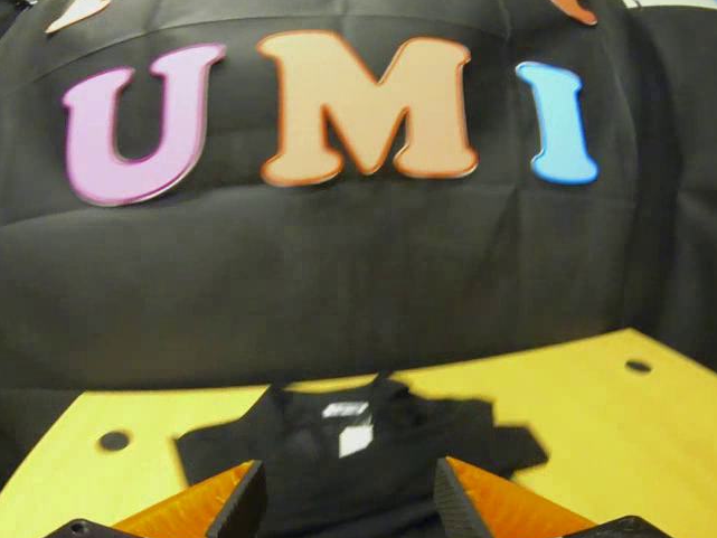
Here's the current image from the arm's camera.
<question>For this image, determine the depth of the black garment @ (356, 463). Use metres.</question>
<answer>Approximately 0.29 metres.</answer>
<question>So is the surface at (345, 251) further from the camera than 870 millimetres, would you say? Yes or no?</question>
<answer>no</answer>
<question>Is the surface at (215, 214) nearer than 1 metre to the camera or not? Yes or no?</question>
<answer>yes</answer>
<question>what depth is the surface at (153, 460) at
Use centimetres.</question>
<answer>It's 31 centimetres away.</answer>
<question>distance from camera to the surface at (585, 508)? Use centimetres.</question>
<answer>About 23 centimetres from the camera.</answer>
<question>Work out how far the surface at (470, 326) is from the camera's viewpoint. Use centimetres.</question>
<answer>Looks like 63 centimetres.</answer>
